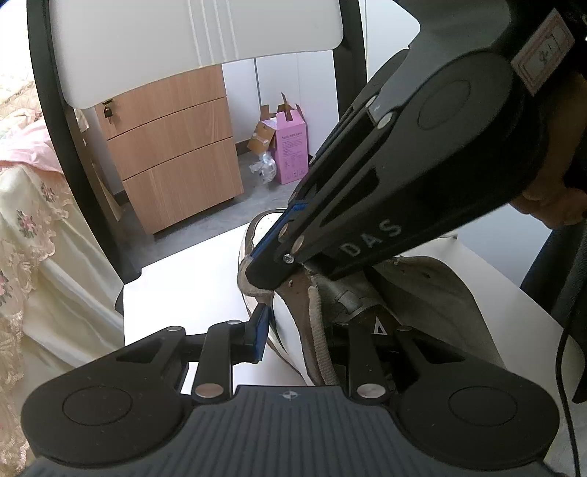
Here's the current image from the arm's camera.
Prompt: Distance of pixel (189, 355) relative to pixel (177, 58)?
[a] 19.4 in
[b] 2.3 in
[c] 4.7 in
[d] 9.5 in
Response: d

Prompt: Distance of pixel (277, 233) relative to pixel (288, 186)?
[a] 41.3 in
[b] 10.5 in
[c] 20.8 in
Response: a

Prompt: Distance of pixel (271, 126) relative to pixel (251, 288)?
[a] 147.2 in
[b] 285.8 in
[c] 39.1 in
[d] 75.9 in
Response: c

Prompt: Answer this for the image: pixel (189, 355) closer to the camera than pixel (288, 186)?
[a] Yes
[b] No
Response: a

